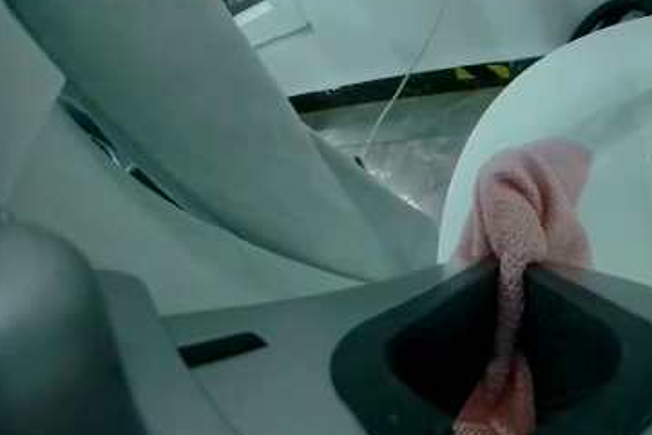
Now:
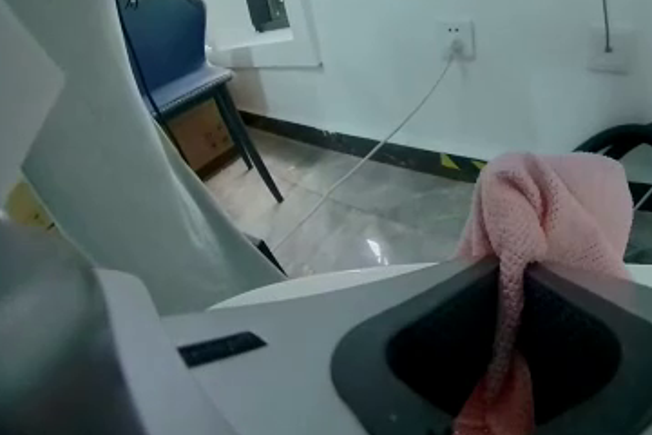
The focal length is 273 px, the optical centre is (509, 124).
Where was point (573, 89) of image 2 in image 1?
out of view
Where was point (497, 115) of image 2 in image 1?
[502, 17]
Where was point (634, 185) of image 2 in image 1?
hidden
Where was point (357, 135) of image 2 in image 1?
[366, 79]
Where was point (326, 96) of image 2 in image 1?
[323, 55]
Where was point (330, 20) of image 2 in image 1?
out of view
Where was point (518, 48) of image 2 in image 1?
out of view
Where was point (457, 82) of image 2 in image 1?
out of view
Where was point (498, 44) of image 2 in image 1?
out of view
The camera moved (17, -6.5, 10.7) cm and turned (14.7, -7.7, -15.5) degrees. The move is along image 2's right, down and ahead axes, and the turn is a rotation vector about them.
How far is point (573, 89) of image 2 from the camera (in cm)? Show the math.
In image 1: out of view, so can't triangulate
Depth ≈ 60.5 cm
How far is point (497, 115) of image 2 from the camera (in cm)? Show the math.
In image 1: (502, 17)
Lens distortion: small
Without the rotation = (502, 17) rotated by (-14.7, 7.7, 15.5) degrees = (556, 97)
Disparity in x = 556 - 497 = 59 px
Pixels from centre = 556 - 509 = 47 px
Depth = (focal length × move right - pixels from centre × move ahead) / disparity = (273 × 17 - 47 × 10.7) / 59 = (4641 - 502.9) / 59 = 4138.1 / 59 = 70.1 cm
